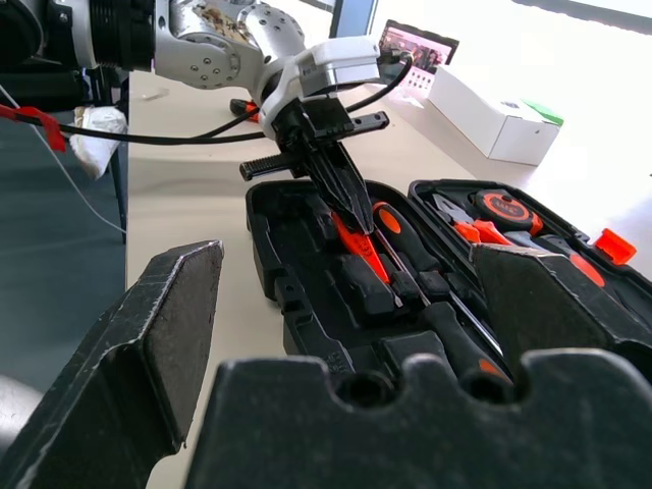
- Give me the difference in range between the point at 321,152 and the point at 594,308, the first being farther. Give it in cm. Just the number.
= 23.1
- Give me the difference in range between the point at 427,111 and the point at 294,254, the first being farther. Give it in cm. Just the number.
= 39.9
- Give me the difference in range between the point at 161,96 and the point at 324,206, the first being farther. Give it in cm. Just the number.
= 15.9
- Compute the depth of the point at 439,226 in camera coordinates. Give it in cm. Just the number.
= 32.4
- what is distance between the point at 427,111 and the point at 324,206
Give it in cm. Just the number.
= 45.8
